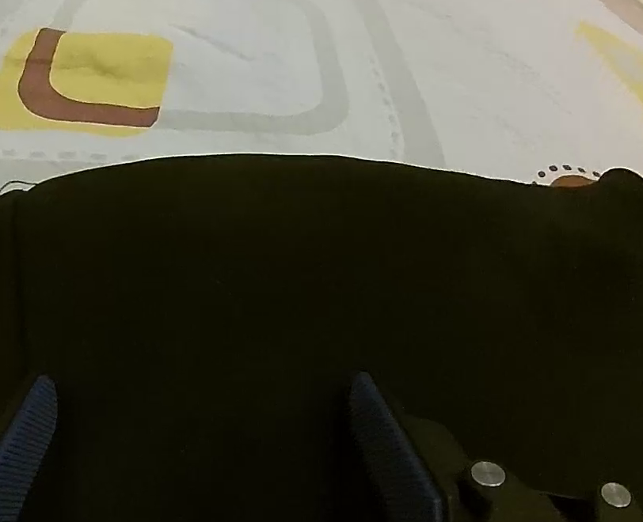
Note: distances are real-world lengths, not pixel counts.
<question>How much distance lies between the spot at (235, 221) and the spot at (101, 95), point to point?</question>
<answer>Roughly 10.6 cm</answer>
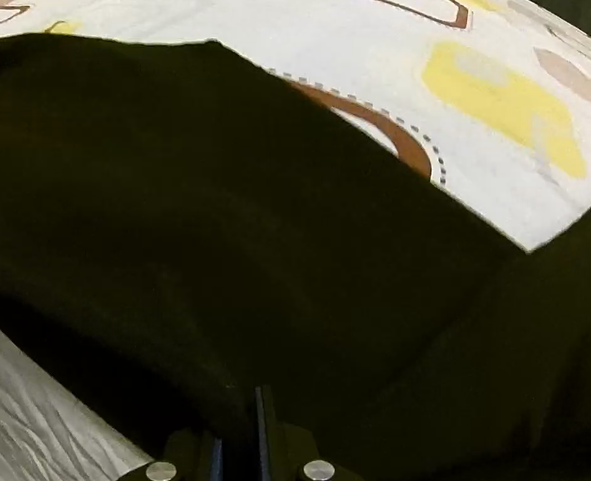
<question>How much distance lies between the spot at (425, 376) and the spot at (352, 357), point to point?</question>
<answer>Roughly 3.0 cm</answer>
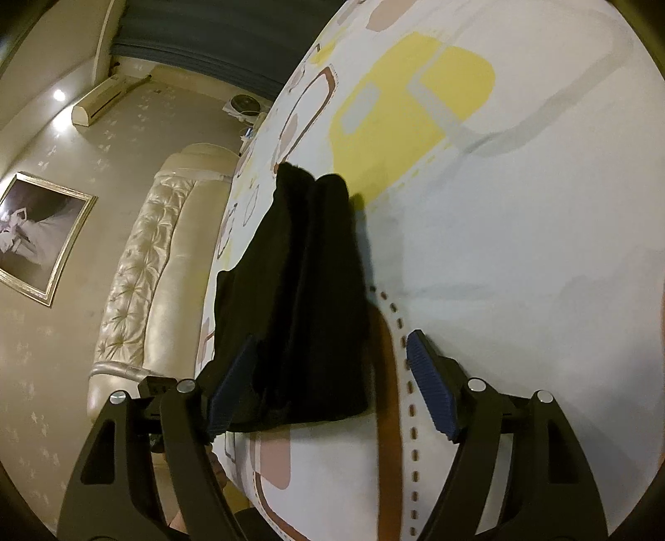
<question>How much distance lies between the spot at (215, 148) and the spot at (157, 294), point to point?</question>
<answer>Roughly 118.1 cm</answer>
